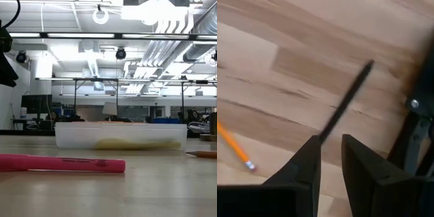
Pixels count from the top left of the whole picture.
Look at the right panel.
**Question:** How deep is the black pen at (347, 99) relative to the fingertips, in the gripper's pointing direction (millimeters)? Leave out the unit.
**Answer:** 160

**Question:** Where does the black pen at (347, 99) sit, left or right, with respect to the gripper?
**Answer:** right

